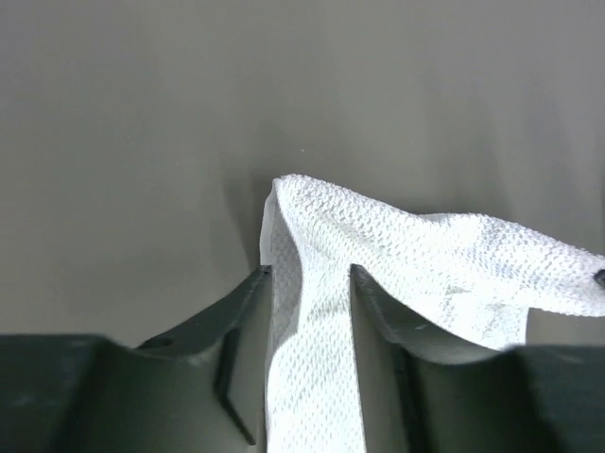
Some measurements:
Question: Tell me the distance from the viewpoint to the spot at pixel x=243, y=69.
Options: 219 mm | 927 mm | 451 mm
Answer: 219 mm

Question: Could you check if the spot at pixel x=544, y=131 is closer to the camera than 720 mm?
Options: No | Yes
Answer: Yes

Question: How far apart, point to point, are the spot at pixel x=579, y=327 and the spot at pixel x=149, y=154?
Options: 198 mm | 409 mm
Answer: 409 mm

